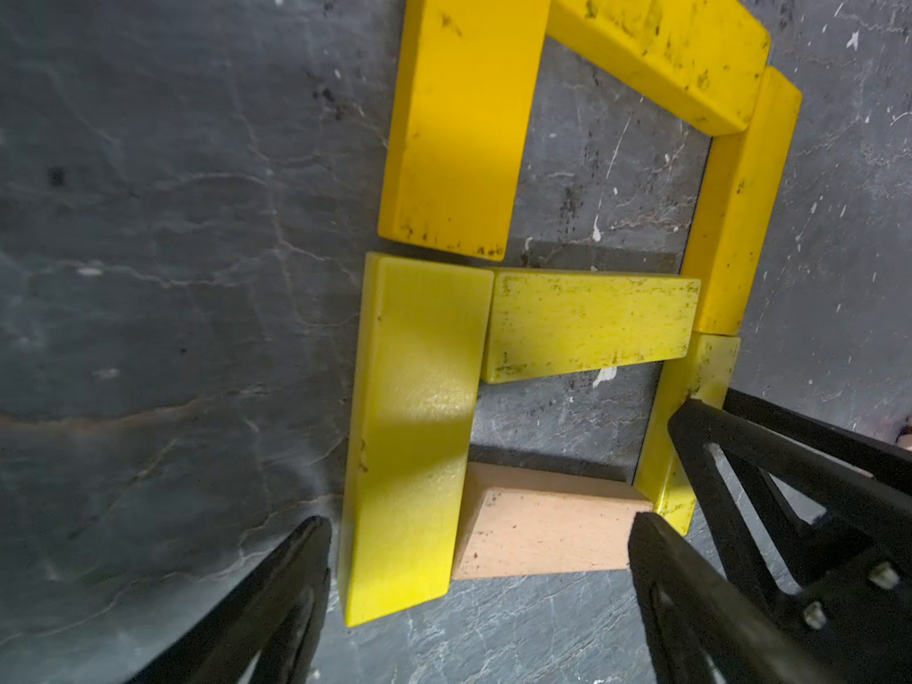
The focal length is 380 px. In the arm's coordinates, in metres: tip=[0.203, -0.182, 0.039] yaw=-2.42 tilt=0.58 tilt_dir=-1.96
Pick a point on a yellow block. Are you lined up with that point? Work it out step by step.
Yellow block: pixel (424, 302)
Where the gripper would land: (457, 510)
Gap right in the picture ≈ -0.008 m
Gap up in the picture ≈ 0.056 m
Picture right, in the arm's axes = (cos(yaw), sin(yaw)) = (cos(-2.42), sin(-2.42)) = (-0.751, -0.661)
Picture up, in the arm's axes = (-sin(yaw), cos(yaw)) = (0.661, -0.751)
Move = gap right × picture right + gap up × picture up = -0.008 × (-0.751, -0.661) + 0.056 × (0.661, -0.751) = (0.043, -0.037) m
Target = tip + move = (0.203, -0.182) + (0.043, -0.037) = (0.246, -0.219) m
Distance to move = √(0.043² + (-0.037)²) = 0.057 m
Lined up (within 0.02 m)? 0.057 ≥ 0.02, so no
